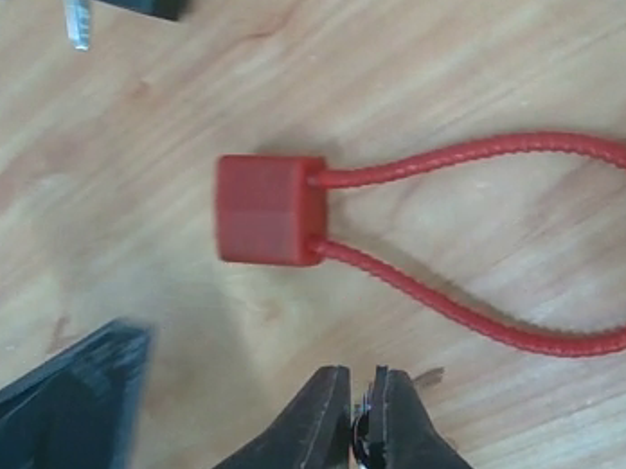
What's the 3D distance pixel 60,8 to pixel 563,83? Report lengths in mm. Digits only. 188
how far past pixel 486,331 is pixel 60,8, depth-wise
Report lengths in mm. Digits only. 79
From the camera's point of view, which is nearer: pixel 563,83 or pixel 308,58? pixel 563,83
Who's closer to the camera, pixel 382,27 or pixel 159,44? pixel 382,27
